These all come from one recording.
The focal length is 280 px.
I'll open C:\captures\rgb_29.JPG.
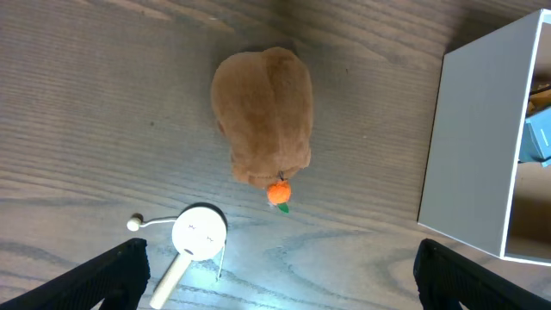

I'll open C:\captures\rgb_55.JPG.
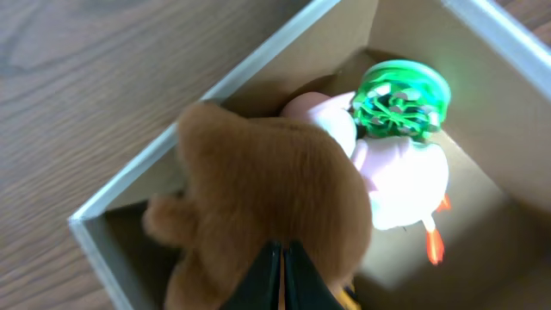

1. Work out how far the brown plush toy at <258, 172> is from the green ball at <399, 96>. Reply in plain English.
The Euclidean distance from the brown plush toy at <258, 172> to the green ball at <399, 96> measures 95 mm.
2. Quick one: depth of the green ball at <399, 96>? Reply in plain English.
The z-distance from the camera to the green ball at <399, 96> is 154 mm.
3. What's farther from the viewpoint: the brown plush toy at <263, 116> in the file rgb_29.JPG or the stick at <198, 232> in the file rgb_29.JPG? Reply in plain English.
Comparing how far the brown plush toy at <263, 116> in the file rgb_29.JPG and the stick at <198, 232> in the file rgb_29.JPG are from the camera, the farther is the stick.
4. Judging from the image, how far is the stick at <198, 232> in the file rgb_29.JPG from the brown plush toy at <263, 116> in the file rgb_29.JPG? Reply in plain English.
The straight-line distance between the stick at <198, 232> in the file rgb_29.JPG and the brown plush toy at <263, 116> in the file rgb_29.JPG is 139 mm.
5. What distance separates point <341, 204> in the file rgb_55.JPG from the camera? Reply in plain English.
The z-distance from the camera to point <341, 204> in the file rgb_55.JPG is 110 mm.
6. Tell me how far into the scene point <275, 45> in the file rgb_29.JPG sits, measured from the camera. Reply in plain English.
From the lens, point <275, 45> in the file rgb_29.JPG is about 283 mm away.
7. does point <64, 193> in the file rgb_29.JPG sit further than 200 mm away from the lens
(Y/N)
Y
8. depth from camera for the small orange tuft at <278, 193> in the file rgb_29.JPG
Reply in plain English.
As far as I can tell, the small orange tuft at <278, 193> in the file rgb_29.JPG is 235 mm from the camera.
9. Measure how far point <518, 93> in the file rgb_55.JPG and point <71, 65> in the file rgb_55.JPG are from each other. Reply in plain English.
Going straight from point <518, 93> in the file rgb_55.JPG to point <71, 65> in the file rgb_55.JPG covers 325 mm.
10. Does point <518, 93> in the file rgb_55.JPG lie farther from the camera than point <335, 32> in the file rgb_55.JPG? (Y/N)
N
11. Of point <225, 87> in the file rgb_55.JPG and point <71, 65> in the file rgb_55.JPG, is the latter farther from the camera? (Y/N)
Y
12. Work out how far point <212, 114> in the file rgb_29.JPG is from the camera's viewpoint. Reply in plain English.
Point <212, 114> in the file rgb_29.JPG lies at roughly 276 mm from the camera.
